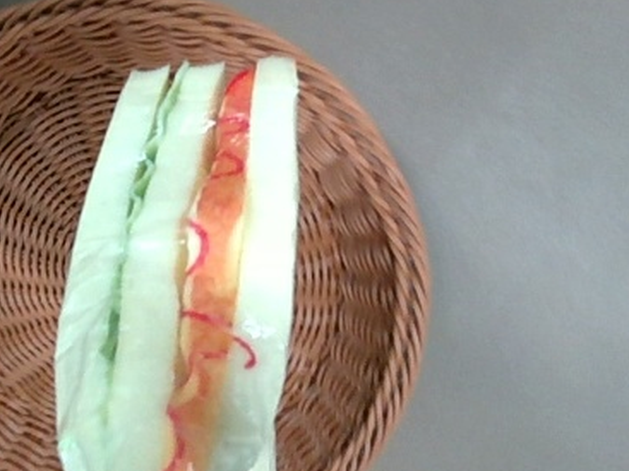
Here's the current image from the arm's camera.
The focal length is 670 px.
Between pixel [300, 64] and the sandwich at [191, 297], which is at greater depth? When pixel [300, 64] and the sandwich at [191, 297] are compared by camera distance, the farther is pixel [300, 64].
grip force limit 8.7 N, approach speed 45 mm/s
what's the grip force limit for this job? 8.7 N
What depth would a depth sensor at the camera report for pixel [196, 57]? Relative to the camera, pixel [196, 57] sits at a depth of 30.5 centimeters.
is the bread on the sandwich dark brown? no, it's pale, nearly white
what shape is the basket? round
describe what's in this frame A wrapped sandwich with green and orange-red fillings is held over a woven brown basket on a plain gray surface.
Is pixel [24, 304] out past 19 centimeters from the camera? Yes.
